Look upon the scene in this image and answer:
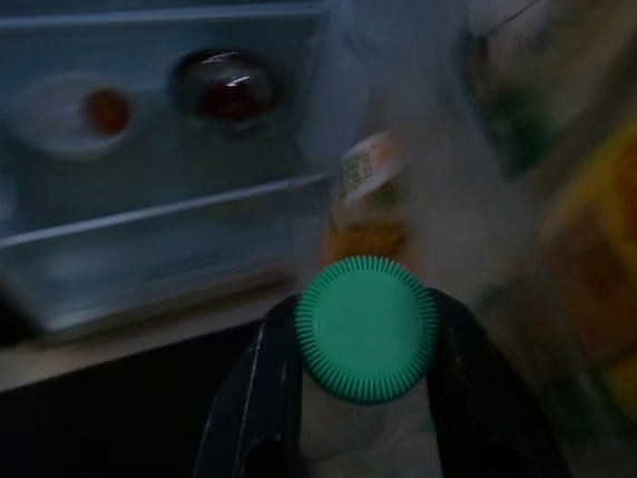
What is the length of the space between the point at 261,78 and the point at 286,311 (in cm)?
57.9

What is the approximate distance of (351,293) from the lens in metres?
0.093

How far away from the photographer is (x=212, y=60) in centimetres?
59.3

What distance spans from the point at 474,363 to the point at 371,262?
2.9 centimetres

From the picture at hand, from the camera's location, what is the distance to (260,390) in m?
0.077

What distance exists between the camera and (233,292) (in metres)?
0.860

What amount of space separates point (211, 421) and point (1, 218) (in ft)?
2.126

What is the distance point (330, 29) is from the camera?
0.536 meters

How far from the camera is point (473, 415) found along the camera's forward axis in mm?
72

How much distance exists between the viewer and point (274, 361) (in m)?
0.084

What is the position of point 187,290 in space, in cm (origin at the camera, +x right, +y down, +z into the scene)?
(-23.8, 9.3, 80.9)

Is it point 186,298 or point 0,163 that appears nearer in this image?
point 0,163

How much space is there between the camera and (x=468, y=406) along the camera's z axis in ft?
0.243

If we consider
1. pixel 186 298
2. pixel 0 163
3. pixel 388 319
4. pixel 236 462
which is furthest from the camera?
pixel 186 298

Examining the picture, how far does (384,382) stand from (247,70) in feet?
1.958

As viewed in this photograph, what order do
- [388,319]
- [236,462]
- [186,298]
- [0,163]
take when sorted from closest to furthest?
[236,462]
[388,319]
[0,163]
[186,298]

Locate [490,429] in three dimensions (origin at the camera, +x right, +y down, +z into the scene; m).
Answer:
(0.027, 0.030, 0.069)

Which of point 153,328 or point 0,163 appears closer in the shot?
point 0,163

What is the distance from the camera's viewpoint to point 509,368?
0.079 meters

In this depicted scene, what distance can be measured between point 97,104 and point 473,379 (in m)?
0.631

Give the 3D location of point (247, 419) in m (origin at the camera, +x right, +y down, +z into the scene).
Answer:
(-0.011, 0.029, 0.071)

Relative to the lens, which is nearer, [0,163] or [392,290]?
[392,290]

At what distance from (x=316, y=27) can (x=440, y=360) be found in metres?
0.571
